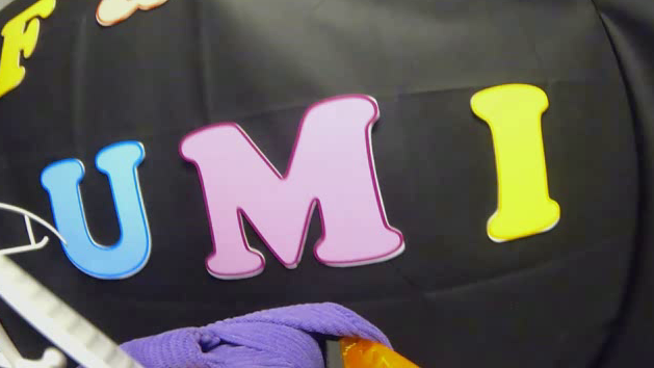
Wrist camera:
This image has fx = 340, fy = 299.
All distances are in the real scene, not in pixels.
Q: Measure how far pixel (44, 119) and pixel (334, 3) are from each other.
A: 70.3 cm
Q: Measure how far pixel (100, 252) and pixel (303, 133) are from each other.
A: 48.2 cm
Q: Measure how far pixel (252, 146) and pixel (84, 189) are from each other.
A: 38.1 cm
